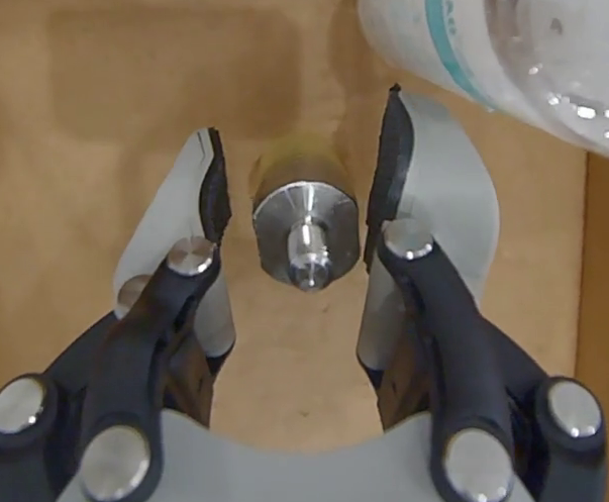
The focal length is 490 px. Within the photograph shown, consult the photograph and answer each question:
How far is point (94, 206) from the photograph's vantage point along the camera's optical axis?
0.146 metres

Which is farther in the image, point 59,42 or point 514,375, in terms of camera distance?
point 59,42

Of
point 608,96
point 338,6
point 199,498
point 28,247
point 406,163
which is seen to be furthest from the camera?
point 28,247

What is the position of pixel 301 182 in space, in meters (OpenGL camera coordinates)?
(-0.001, 0.014, -0.102)

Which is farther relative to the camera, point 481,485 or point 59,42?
point 59,42

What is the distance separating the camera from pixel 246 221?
151 mm

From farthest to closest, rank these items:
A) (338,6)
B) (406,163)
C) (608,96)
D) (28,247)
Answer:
1. (28,247)
2. (338,6)
3. (406,163)
4. (608,96)

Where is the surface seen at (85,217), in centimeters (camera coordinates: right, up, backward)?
(-6.6, 1.0, -14.8)

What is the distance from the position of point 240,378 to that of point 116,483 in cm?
11.5

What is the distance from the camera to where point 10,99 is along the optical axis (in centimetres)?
13.1

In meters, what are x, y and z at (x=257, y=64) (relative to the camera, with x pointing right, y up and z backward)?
(-0.014, 0.052, -0.129)

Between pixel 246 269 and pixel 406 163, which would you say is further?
pixel 246 269

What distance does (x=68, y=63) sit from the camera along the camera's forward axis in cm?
12.7

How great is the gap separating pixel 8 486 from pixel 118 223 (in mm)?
90

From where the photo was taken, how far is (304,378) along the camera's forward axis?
0.177 meters

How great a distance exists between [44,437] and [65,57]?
0.325 ft

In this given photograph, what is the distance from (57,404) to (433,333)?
0.186 ft

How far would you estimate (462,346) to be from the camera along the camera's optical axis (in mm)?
77

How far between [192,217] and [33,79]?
0.236 ft

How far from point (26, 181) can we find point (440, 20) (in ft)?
0.427

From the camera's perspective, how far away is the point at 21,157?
139mm

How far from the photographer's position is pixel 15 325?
0.163m

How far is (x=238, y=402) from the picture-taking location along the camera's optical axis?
0.180 meters
